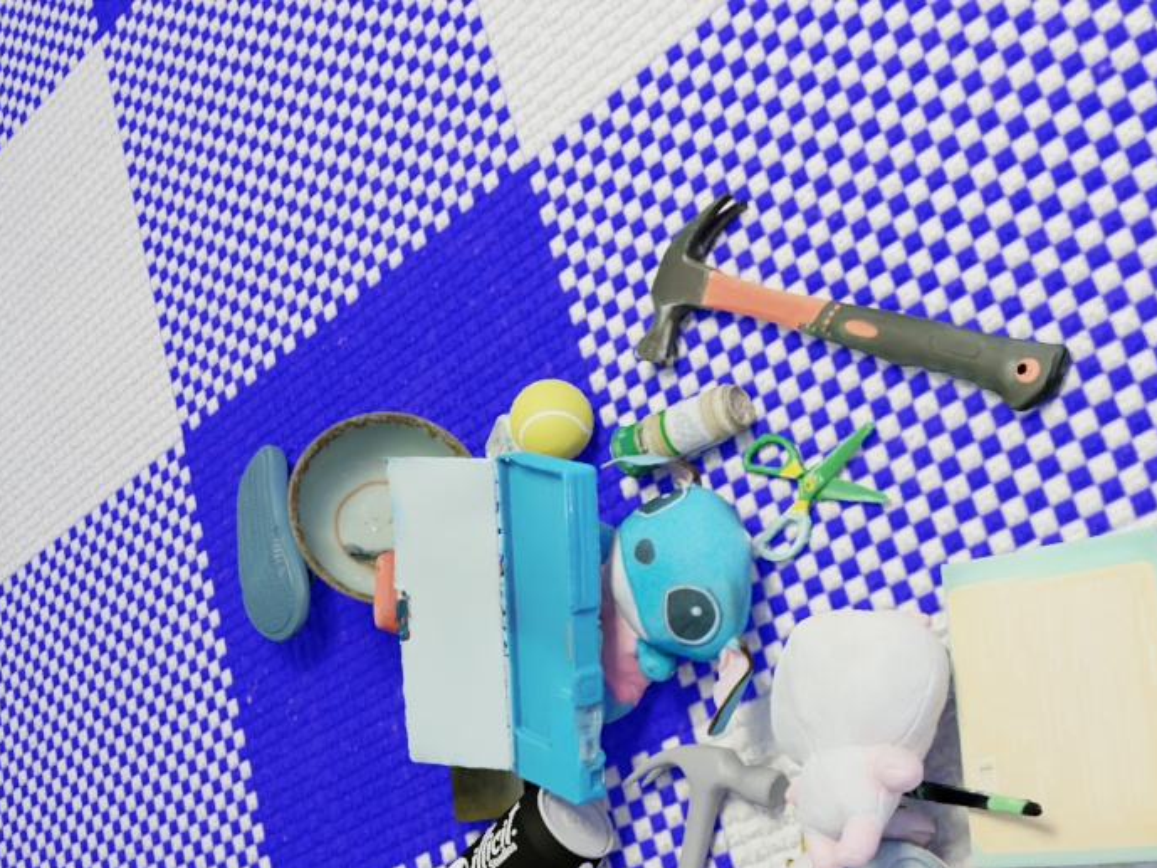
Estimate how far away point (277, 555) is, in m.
1.373
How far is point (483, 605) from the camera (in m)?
1.093
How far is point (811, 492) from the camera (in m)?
1.071
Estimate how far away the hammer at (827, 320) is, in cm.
106.1
